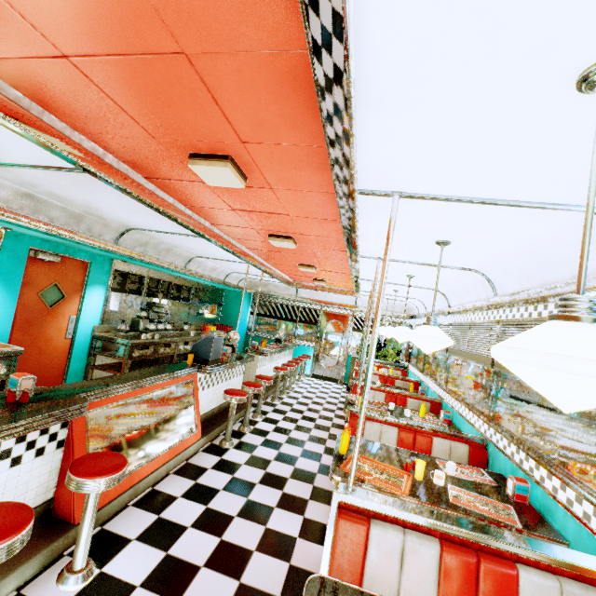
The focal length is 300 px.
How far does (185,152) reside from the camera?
225 centimetres

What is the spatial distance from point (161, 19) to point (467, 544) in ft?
9.96

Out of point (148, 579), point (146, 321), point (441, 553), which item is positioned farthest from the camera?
point (146, 321)

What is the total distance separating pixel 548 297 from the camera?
260cm

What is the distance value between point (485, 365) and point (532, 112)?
3423 mm

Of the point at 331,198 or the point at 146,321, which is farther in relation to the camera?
the point at 146,321

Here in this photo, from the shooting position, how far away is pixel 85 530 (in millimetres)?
2170

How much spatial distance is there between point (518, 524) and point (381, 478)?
992 millimetres

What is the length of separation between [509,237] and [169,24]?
8.88 feet

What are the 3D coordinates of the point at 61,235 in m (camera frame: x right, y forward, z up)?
(-3.21, 4.05, 0.85)

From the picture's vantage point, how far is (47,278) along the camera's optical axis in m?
4.92

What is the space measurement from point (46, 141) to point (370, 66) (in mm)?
2190

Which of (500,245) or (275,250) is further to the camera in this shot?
(275,250)

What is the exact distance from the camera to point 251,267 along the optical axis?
722 cm

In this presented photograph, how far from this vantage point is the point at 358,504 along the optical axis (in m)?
1.87

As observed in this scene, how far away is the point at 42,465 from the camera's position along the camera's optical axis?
238 centimetres

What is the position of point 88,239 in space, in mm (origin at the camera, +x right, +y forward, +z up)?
(-3110, 4434, 866)

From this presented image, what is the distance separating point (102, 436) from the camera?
282 centimetres

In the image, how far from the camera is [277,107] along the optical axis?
158 centimetres

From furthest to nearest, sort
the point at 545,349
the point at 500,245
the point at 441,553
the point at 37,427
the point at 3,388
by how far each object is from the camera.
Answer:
the point at 3,388
the point at 500,245
the point at 37,427
the point at 441,553
the point at 545,349

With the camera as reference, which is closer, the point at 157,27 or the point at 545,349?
the point at 545,349

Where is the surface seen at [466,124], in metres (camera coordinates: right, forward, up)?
(0.74, 1.31, 0.77)

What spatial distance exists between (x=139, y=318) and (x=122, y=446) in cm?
414
